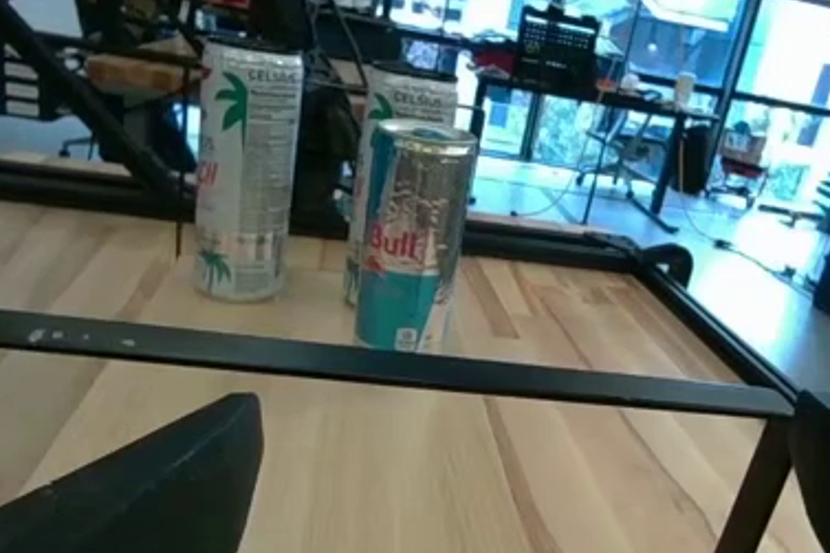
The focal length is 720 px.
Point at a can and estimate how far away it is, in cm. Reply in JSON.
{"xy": [252, 78], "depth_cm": 40.6}
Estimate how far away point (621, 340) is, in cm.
61.6
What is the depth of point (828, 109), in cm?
414.9
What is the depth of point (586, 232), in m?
0.862
